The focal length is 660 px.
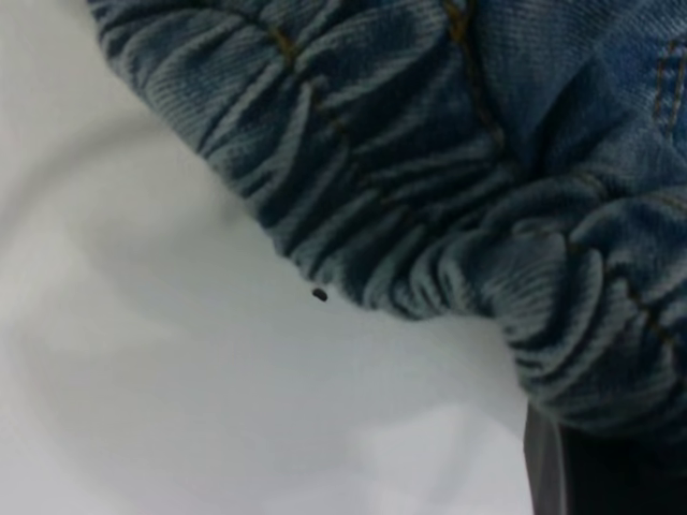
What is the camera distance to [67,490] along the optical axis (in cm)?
14.7

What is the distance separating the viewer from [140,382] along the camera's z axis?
5.70 inches

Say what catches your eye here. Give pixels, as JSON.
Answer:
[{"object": "bunched waistband", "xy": [429, 215]}]

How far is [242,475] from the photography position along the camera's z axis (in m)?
0.153

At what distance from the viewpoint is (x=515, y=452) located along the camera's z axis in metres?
0.160

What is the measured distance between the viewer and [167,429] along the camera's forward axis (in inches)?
5.81

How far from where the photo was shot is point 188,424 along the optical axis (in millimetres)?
148

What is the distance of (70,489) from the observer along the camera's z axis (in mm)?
147
